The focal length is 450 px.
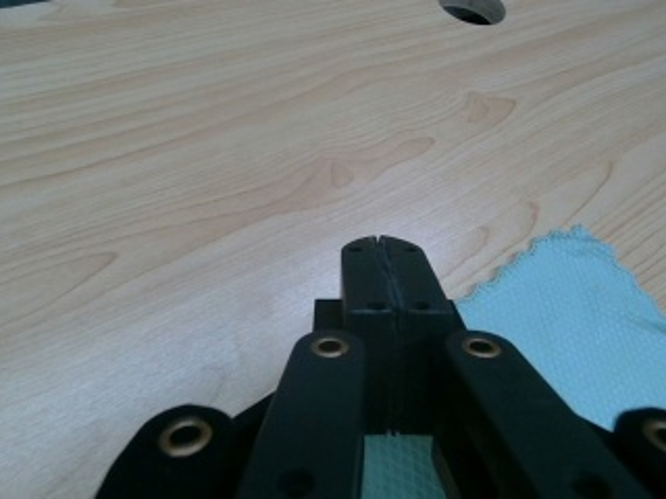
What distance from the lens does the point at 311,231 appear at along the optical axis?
199 millimetres

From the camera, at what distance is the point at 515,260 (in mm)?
206

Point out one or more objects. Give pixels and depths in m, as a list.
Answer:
- cloth [600, 312]: 0.198 m

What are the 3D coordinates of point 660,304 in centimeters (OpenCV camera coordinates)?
(15.0, 2.5, 20.5)

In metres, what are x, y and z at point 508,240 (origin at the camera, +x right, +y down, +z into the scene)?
(0.083, -0.004, 0.212)

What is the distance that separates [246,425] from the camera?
0.215ft

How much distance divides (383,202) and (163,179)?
101mm

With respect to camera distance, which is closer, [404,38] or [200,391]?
[200,391]

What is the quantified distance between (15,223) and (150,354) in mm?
81

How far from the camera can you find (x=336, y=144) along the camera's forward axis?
228mm

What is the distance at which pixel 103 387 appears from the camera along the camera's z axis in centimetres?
15.4

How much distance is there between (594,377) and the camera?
0.181 m

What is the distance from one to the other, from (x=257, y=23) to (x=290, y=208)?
0.138m

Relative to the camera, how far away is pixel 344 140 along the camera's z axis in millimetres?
231

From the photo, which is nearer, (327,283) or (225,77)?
(327,283)

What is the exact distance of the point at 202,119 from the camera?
0.224 metres

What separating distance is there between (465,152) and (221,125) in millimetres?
126
